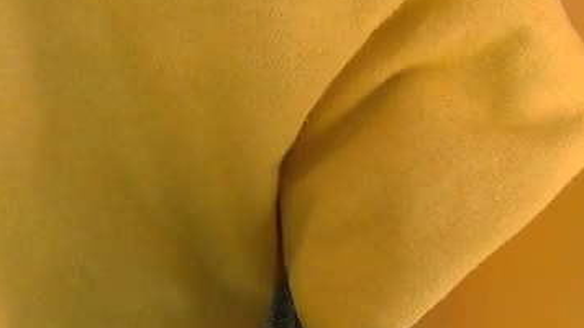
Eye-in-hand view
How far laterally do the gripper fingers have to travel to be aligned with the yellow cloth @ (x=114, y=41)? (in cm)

3.7 centimetres to the left, roughly.

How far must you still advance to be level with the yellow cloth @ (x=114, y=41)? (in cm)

That'd be 1.6 centimetres.

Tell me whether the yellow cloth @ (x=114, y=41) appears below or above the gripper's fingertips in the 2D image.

In the 2D image, the yellow cloth @ (x=114, y=41) is above the gripper's fingertips.

